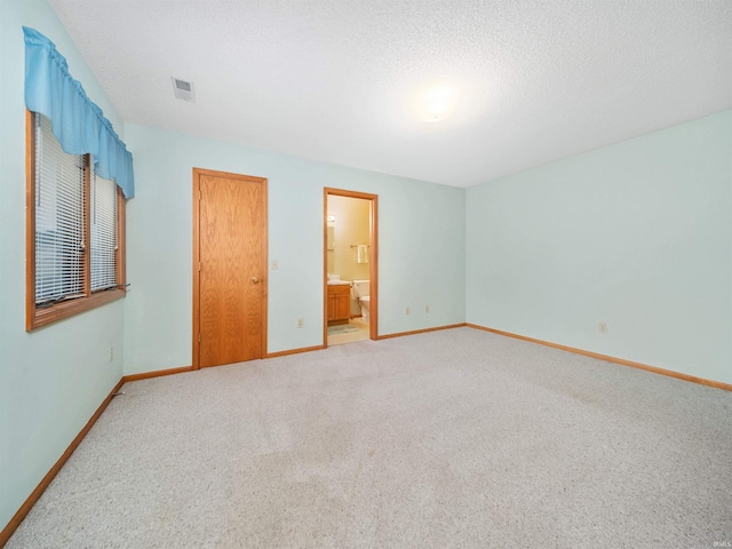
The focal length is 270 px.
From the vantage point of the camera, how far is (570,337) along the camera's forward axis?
3436 mm

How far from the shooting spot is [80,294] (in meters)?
1.77

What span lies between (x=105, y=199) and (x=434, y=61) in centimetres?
264

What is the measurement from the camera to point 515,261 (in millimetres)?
4059

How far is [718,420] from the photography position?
6.24 ft

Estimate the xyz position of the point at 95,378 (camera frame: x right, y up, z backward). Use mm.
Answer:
(-1903, -728, -1924)

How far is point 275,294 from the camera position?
3.19 meters

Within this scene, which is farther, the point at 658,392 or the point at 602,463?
the point at 658,392

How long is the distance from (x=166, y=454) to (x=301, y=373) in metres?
1.28

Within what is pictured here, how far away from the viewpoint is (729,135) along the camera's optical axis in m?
2.33

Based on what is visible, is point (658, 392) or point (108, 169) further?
point (658, 392)

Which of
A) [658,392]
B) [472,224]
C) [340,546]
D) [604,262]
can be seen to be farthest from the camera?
[472,224]

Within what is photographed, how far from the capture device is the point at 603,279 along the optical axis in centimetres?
313

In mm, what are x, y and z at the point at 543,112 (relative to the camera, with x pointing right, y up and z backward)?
(1533, 1395, -2357)

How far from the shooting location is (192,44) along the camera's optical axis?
1621mm

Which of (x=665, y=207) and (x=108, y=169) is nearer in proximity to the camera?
(x=108, y=169)

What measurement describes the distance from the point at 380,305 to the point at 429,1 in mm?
3200

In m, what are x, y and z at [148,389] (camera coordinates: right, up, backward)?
(-1.90, -1.00, -2.39)

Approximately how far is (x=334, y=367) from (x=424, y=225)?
2.64 meters

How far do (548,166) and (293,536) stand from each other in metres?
4.46

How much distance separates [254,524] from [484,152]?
147 inches

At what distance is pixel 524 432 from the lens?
1.78 meters

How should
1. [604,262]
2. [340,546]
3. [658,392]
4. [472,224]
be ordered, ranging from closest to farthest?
[340,546] → [658,392] → [604,262] → [472,224]
